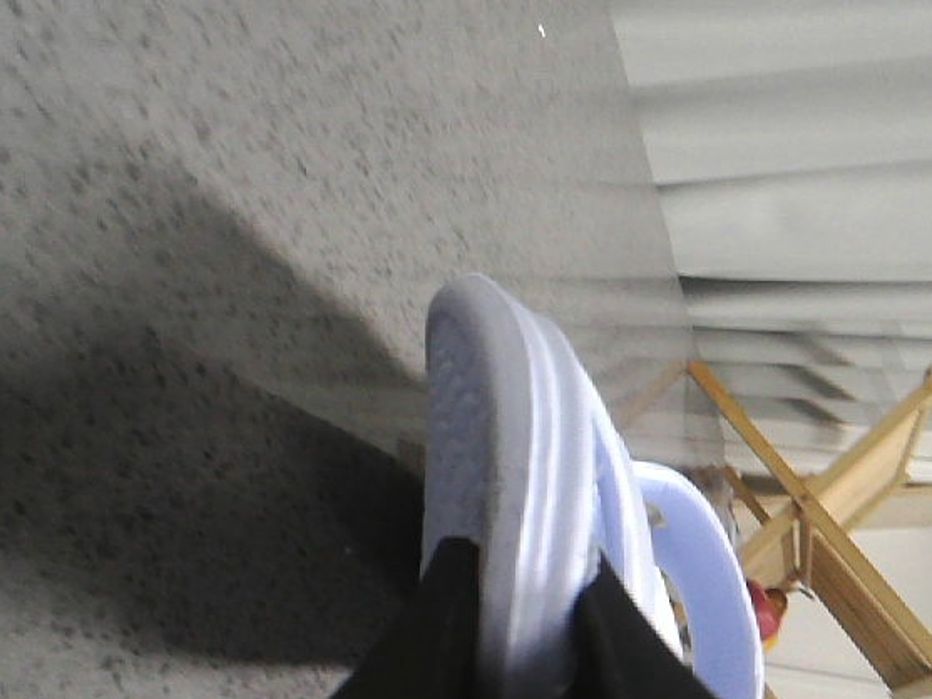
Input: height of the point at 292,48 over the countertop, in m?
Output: 0.000 m
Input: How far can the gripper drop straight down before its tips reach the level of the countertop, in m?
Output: 0.099 m
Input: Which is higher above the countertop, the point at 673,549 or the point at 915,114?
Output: the point at 915,114
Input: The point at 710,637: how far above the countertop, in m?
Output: 0.110 m
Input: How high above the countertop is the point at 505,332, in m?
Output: 0.094 m
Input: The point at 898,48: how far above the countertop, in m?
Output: 0.174 m
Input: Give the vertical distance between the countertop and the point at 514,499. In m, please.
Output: 0.103 m
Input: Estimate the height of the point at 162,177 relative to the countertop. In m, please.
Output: 0.000 m
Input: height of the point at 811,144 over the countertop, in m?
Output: 0.124 m
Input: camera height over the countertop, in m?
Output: 0.136 m
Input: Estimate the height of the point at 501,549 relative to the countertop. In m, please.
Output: 0.103 m
